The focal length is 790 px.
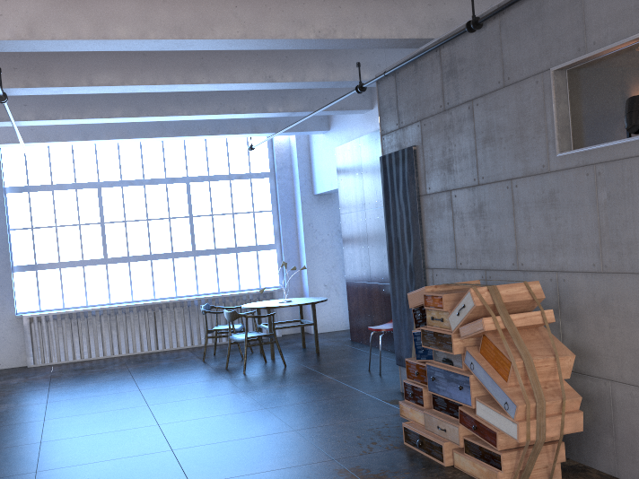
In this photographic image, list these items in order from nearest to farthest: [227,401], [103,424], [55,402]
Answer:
[103,424] < [227,401] < [55,402]

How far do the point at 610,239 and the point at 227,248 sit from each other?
10024 millimetres

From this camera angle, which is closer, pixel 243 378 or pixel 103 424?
pixel 103 424

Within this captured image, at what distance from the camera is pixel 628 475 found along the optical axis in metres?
4.97

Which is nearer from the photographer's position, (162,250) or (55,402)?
(55,402)

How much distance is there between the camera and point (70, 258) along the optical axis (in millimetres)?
13566

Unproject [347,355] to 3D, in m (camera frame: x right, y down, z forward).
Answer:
(0.41, 1.66, 11.32)

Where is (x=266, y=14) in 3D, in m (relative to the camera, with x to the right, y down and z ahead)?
(-0.46, -1.95, 6.96)

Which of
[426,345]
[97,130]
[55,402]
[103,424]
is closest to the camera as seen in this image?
[426,345]

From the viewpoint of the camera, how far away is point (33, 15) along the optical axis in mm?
6380

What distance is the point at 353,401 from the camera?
8.14m

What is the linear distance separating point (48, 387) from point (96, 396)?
4.53ft

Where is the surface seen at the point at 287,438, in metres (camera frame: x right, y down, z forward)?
(-0.28, 1.72, 6.84)

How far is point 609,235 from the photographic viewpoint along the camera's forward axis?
196 inches

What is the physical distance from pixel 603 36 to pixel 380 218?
6.51m

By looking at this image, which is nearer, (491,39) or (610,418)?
(610,418)

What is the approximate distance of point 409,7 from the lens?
7362mm

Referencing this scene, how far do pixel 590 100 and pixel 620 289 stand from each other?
1.26 meters

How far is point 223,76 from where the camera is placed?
868cm

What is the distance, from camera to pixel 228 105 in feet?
35.1

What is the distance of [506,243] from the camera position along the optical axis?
6163 millimetres

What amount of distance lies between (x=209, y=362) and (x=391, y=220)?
4.74m

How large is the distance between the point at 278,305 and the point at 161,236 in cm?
349
